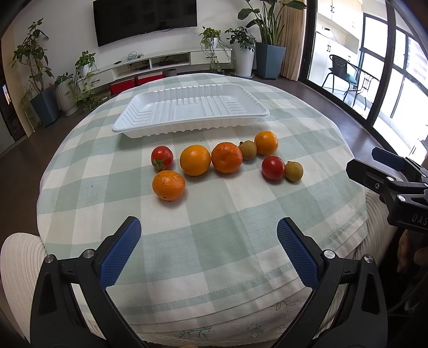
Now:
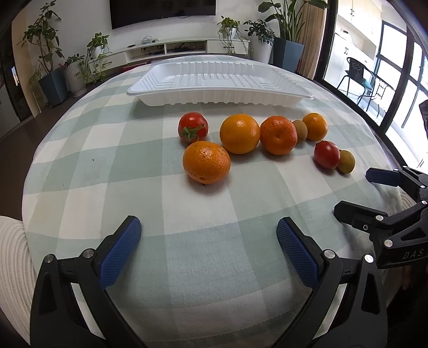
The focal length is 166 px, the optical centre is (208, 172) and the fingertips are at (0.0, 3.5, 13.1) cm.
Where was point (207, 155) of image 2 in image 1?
[165, 182]
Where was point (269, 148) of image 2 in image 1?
[219, 168]
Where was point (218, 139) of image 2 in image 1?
[179, 165]
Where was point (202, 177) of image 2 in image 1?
[164, 196]
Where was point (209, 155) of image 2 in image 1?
[166, 182]
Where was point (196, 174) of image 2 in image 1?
[160, 195]
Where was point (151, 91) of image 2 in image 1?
[130, 128]
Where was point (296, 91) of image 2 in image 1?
[254, 110]
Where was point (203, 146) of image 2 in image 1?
[163, 176]
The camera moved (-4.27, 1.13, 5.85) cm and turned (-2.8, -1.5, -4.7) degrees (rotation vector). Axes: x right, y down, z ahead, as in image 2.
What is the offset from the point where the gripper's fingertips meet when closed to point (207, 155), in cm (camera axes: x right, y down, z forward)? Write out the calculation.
In image 1: (165, 182)
Lens distortion: small
Corrected for the turn = (165, 182) rotated by (2.8, 1.5, 4.7) degrees = (169, 170)
Shift in x = 169 - 207 = -38 px
Pixels from centre = 169 - 208 = -39 px
Depth = (focal length × move right - pixels from centre × move ahead) / shift = (166 × (-4.27) - (-39) × 5.85) / (-38) = (-708.82 - (-228.15)) / (-38) = -480.67 / (-38) = 12.6 cm
Right of the camera = (x - centre x) × depth / focal length = (207 - 208) × 12.6 / 166 = -0.1 cm
Down from the camera = (y - centre y) × depth / focal length = (155 - 172) × 12.6 / 166 = -1.3 cm
Offset = (right, down, depth) - fingertips = (-0.1, -1.3, 12.6) - (0.0, 3.5, 13.1) = (-0.1, -4.8, -0.5) cm
Between the fingers? no
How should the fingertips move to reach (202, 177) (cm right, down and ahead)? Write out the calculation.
In image 1: (164, 196)
Lens distortion: small
Corrected for the turn = (164, 196) rotated by (2.8, 1.5, 4.7) degrees = (167, 184)
Shift in x = 167 - 202 = -35 px
Pixels from centre = 167 - 208 = -41 px
Depth = (focal length × move right - pixels from centre × move ahead) / shift = (166 × (-4.27) - (-41) × 5.85) / (-35) = (-708.82 - (-239.85)) / (-35) = -468.97 / (-35) = 13.4 cm
Right of the camera = (x - centre x) × depth / focal length = (202 - 208) × 13.4 / 166 = -0.5 cm
Down from the camera = (y - centre y) × depth / focal length = (177 - 172) × 13.4 / 166 = 0.4 cm
Offset = (right, down, depth) - fingertips = (-0.5, 0.4, 13.4) - (0.0, 3.5, 13.1) = (-0.5, -3.1, 0.3) cm
Between the fingers? no
